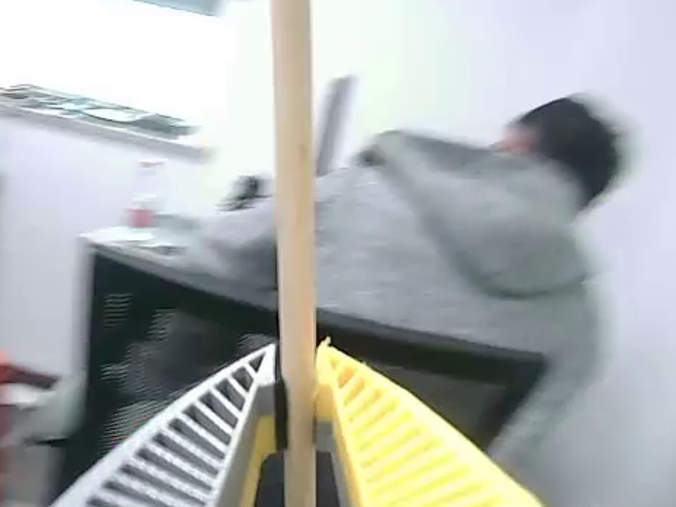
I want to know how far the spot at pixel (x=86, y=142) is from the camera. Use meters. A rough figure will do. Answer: approx. 1.8 m
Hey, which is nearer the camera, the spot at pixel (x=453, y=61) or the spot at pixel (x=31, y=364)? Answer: the spot at pixel (x=453, y=61)
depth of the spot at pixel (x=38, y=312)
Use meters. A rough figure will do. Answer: approx. 2.0 m
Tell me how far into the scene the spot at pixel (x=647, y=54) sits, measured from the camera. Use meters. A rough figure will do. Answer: approx. 1.4 m
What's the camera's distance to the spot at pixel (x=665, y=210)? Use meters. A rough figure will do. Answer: approx. 1.3 m
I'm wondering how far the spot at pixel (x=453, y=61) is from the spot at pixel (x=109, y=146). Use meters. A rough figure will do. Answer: approx. 1.0 m
